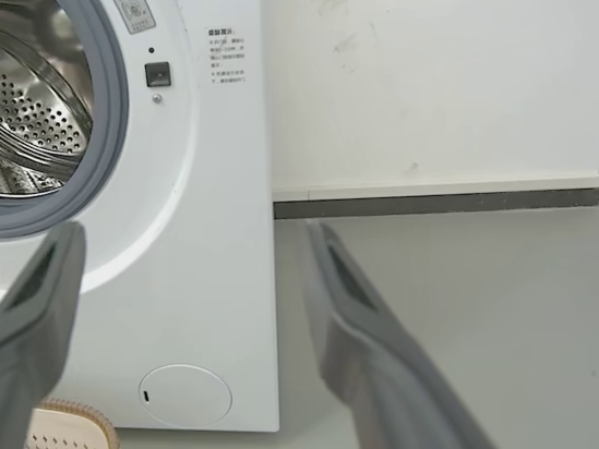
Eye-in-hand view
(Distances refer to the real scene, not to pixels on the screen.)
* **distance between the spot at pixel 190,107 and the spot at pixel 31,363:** 17.0 inches
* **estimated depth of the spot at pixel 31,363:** 3.1 inches
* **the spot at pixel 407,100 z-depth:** 43.4 inches
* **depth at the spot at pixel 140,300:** 22.5 inches
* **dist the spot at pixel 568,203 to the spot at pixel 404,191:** 13.4 inches
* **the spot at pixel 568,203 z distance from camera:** 48.9 inches
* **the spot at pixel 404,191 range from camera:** 46.7 inches
